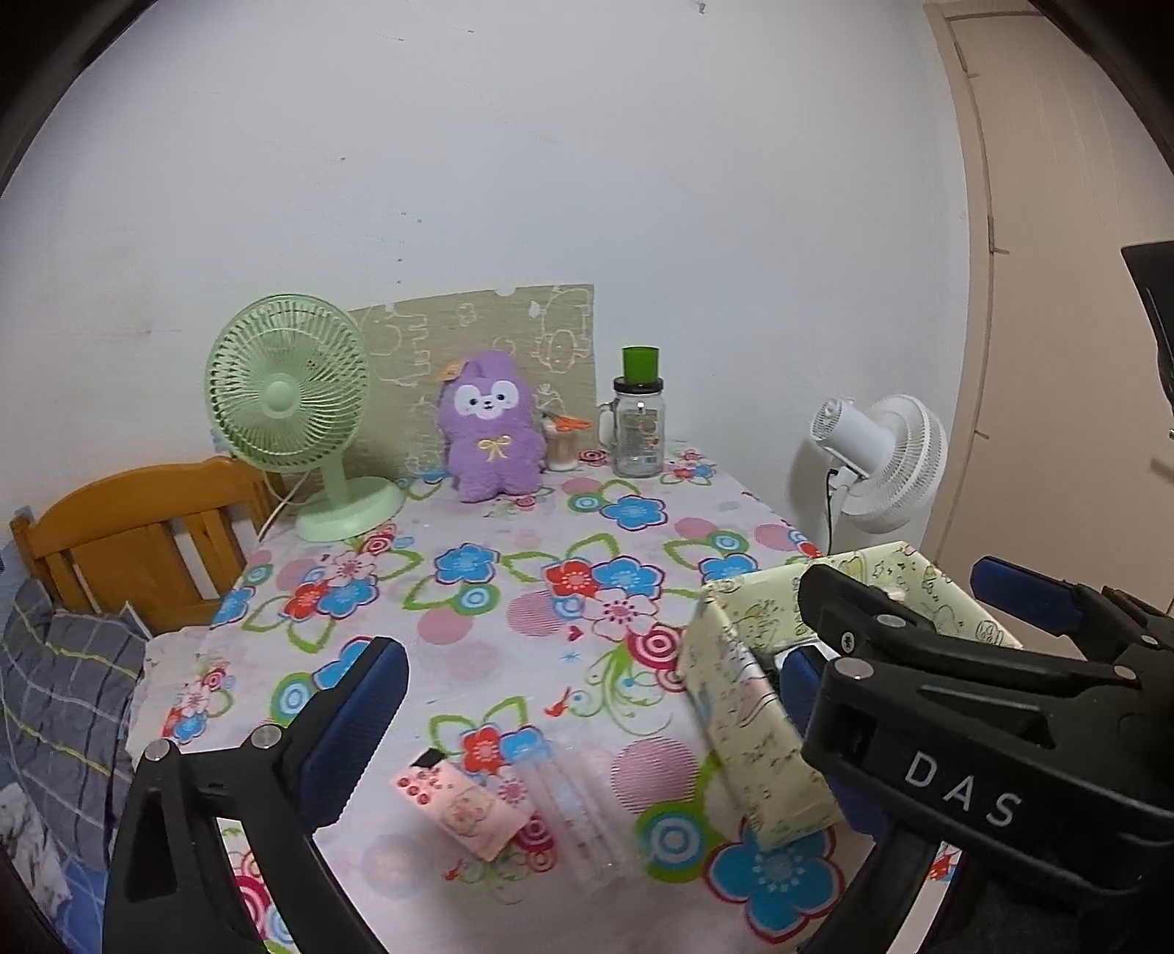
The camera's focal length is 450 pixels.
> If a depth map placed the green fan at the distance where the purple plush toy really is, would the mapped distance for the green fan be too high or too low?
too high
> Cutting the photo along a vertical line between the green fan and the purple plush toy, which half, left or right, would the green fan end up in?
left
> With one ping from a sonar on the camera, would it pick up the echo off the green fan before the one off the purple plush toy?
yes
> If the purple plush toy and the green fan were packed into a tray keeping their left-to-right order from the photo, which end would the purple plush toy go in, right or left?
right
